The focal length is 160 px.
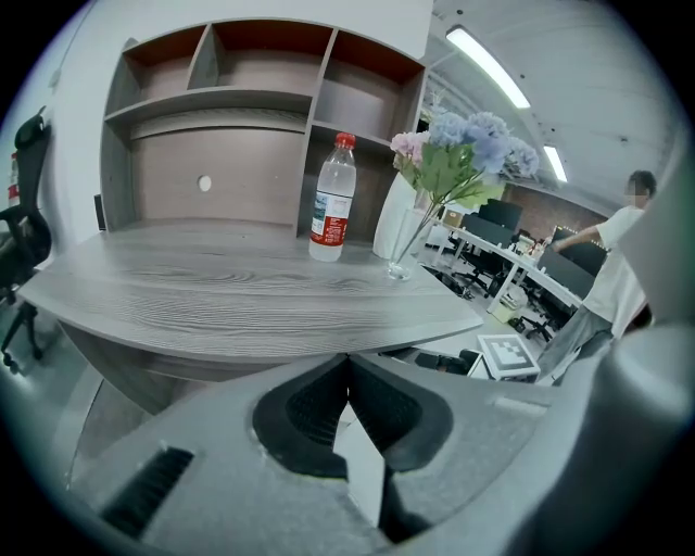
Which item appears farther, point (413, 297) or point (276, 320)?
point (413, 297)

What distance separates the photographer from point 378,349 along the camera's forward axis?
0.163m

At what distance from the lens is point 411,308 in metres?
0.236

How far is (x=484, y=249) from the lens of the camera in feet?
5.832

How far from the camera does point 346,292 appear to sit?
0.786 ft

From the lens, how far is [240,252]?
0.274 metres

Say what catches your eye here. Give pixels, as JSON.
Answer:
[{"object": "person", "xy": [614, 273]}]

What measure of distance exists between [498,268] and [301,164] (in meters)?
2.820

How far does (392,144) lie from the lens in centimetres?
28.5

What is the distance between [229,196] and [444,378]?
0.587m

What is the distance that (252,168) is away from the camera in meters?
0.376

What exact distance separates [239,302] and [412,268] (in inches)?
11.91

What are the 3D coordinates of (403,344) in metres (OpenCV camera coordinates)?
(0.064, 0.083, 0.176)

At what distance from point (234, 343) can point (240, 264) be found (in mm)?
156

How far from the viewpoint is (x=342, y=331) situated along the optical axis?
173 mm

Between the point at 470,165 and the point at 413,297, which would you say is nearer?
the point at 470,165

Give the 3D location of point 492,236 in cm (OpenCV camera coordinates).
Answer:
(183.7, -47.7, 167.0)

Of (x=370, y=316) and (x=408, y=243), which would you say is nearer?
(x=370, y=316)
